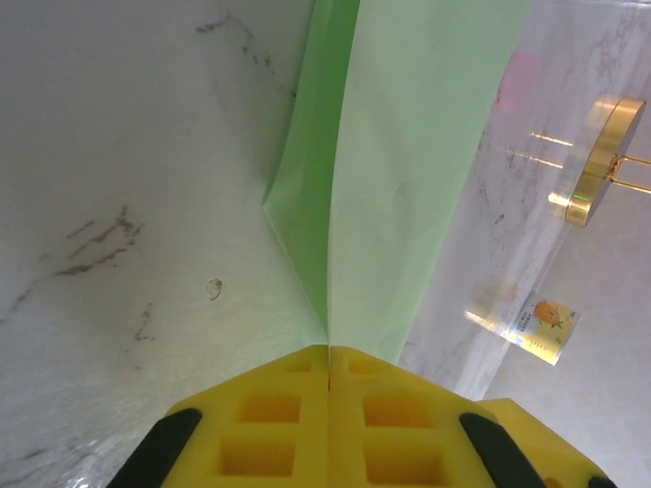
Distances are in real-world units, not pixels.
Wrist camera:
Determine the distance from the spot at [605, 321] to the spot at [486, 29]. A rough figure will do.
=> about 599 mm
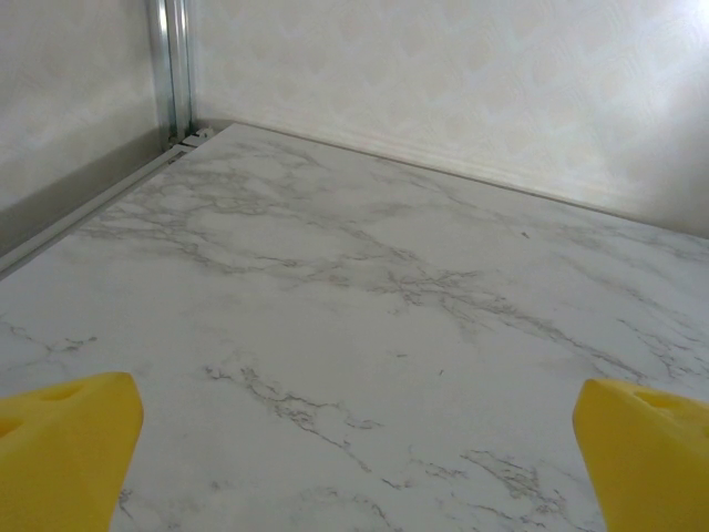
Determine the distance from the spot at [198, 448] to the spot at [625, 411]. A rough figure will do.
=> about 178 mm
